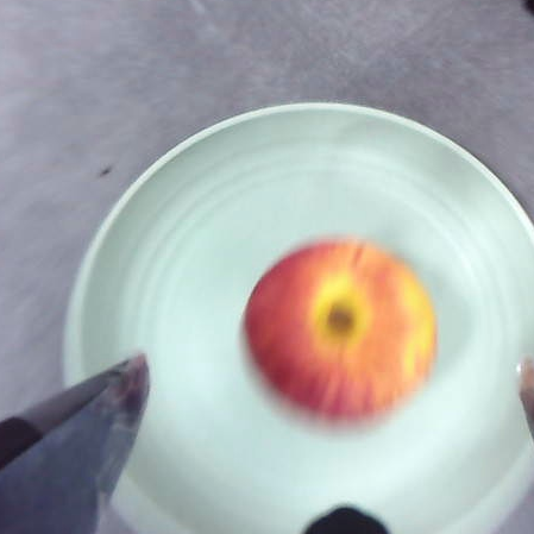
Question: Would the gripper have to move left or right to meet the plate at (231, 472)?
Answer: Confirmed: left.

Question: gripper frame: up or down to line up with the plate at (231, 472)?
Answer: Move down.

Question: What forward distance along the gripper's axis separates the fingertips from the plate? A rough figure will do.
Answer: 7 cm forward.

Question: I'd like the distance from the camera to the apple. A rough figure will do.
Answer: Estimated at 17 cm.

